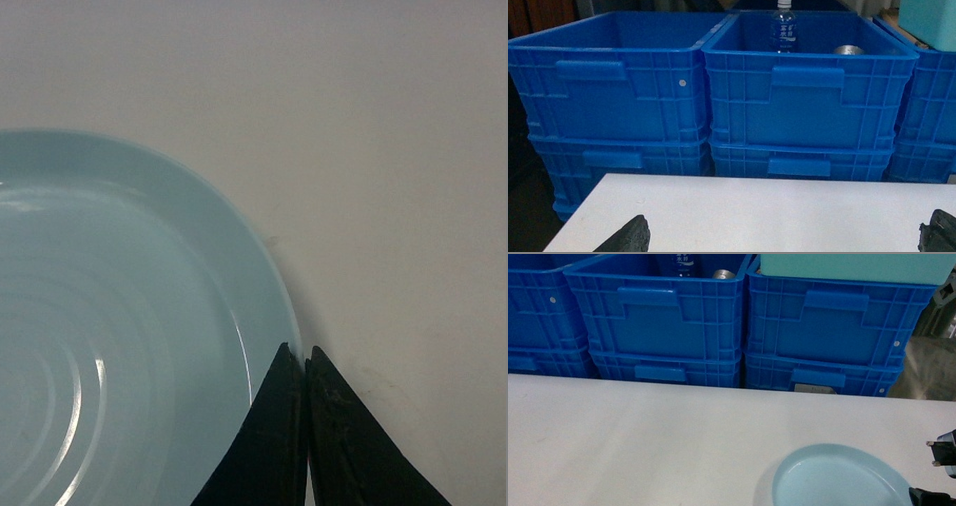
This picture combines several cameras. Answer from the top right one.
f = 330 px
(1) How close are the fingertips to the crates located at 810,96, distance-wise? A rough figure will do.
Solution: Distance is 43 cm.
